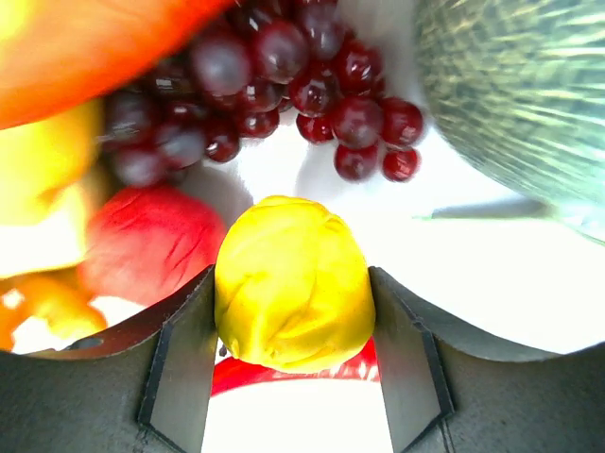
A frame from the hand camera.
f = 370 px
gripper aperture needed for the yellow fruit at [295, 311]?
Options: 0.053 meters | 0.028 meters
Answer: 0.053 meters
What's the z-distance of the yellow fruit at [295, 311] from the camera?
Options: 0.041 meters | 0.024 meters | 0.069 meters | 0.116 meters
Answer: 0.116 meters
